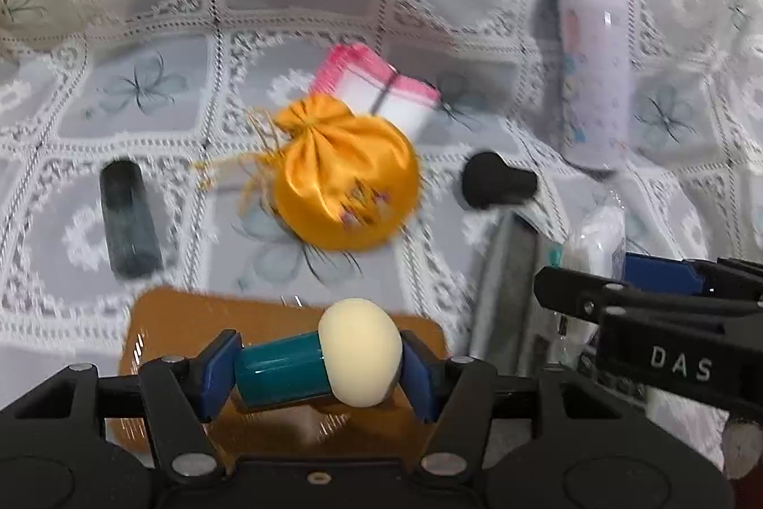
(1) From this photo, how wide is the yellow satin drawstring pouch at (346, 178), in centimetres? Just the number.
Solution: 7.8
